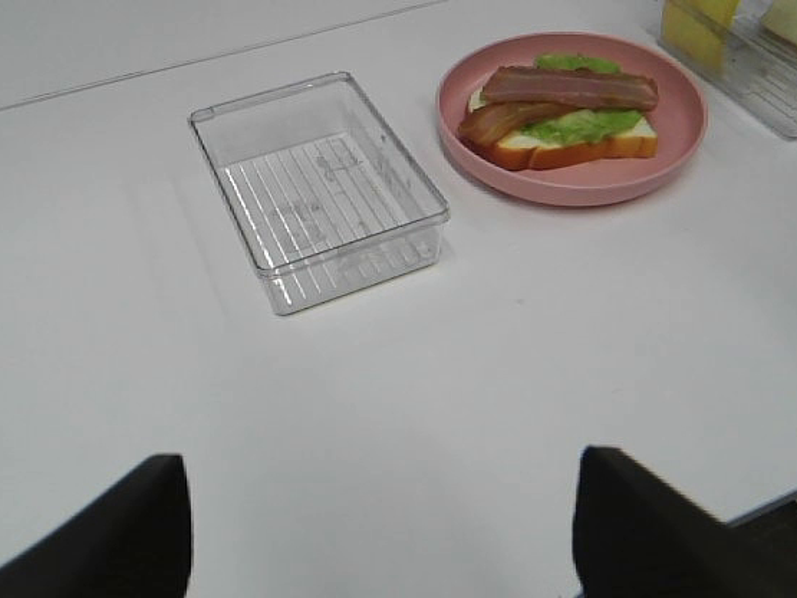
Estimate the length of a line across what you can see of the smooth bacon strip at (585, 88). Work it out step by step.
Physical span ≈ 13.3 cm
Edges: (486, 83), (657, 93)
Apparent span = √((657 − 486)² + (93 − 83)²) = 171 px
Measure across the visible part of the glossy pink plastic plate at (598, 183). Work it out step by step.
Physical span ≈ 20.2 cm
Edges: (440, 119), (705, 119)
Apparent span = 705 − 440 = 265 px
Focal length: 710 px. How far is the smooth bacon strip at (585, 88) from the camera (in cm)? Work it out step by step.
Distance from the camera = focal length × physical span ÷ apparent span = 710 × 13.3 ÷ 171 = 55.2 cm
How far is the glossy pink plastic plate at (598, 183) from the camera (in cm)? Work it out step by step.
Distance from the camera = focal length × physical span ÷ apparent span = 710 × 20.2 ÷ 265 = 54.1 cm
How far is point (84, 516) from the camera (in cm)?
9.4
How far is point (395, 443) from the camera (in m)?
0.406
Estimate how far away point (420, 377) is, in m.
0.435
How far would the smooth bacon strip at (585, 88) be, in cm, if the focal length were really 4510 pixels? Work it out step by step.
Distance from the camera = focal length × physical span ÷ apparent span = 4510 × 13.3 ÷ 171 = 350.8 cm
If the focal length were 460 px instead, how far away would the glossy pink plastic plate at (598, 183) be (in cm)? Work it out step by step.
Distance from the camera = focal length × physical span ÷ apparent span = 460 × 20.2 ÷ 265 = 35.1 cm
